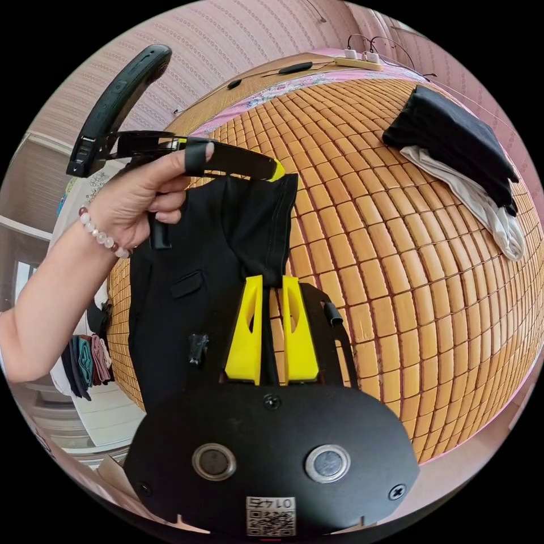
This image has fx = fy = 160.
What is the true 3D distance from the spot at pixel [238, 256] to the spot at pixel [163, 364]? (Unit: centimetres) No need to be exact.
approx. 30 centimetres
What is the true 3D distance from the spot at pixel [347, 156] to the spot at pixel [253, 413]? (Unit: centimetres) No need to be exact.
approx. 30 centimetres
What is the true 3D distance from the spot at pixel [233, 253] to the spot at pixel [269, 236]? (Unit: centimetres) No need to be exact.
approx. 6 centimetres
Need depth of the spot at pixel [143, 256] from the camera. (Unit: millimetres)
approx. 384 millimetres
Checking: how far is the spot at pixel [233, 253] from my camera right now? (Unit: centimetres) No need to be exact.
approx. 23 centimetres
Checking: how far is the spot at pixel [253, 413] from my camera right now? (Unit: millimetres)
approx. 40 millimetres
